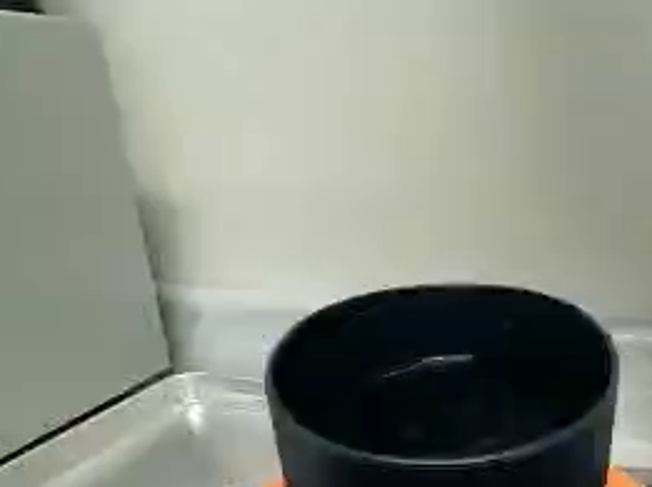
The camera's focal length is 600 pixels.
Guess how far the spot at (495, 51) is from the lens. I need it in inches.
about 18.2 in

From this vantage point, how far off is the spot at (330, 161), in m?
about 0.545 m

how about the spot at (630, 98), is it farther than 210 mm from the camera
yes

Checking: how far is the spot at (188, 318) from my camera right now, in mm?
about 627 mm

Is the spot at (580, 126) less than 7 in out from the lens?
no

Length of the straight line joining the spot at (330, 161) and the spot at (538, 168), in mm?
about 178 mm

